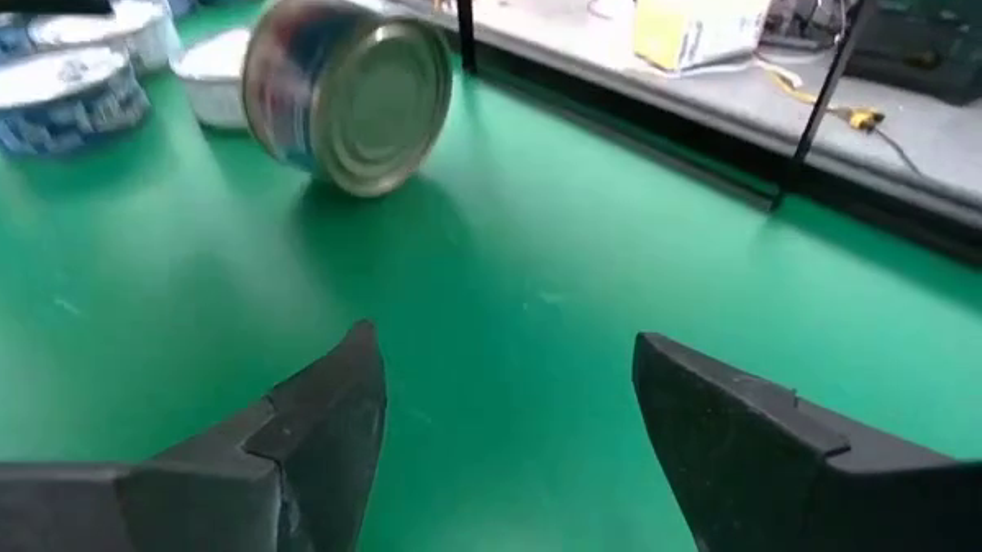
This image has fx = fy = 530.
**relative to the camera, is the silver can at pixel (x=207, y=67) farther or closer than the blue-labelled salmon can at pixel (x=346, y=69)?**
farther

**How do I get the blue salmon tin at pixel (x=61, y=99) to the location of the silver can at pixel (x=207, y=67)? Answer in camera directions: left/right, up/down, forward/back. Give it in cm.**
7.1 cm right, 2.1 cm up, 1.4 cm forward

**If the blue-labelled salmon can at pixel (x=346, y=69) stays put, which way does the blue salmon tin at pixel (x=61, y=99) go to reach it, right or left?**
right

